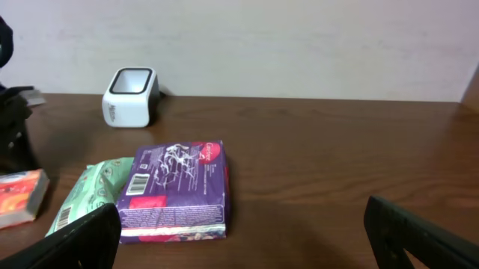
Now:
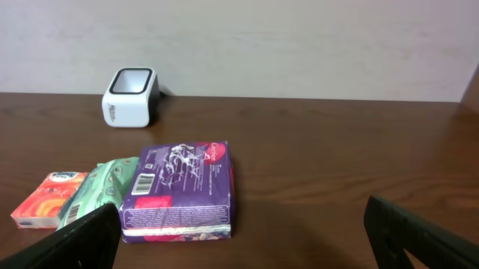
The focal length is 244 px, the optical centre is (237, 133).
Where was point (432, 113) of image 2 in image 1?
[434, 113]
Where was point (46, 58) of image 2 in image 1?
[47, 59]
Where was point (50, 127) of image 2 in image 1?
[50, 127]
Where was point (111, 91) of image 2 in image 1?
[111, 91]
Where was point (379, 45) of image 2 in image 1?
[380, 45]
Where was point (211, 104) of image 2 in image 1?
[210, 104]
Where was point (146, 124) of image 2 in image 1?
[146, 124]
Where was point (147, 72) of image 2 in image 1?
[147, 72]
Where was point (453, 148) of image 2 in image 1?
[454, 148]
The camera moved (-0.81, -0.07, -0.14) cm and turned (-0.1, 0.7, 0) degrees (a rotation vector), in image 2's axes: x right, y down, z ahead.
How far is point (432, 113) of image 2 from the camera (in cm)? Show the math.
Same point in image 1: (434, 113)
Lens distortion: small
Without the rotation = (434, 113) rotated by (0.1, -0.7, 0) degrees = (429, 113)
Parallax in x = 429 - 432 = -3 px, too small to triangulate
Depth ≈ 53.9 cm
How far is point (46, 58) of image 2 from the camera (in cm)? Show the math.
Same point in image 1: (47, 59)
Lens distortion: small
Without the rotation = (47, 59) rotated by (0.1, -0.7, 0) degrees = (42, 58)
Parallax in x = 42 - 46 = -4 px, too small to triangulate
Depth ≈ 56.6 cm
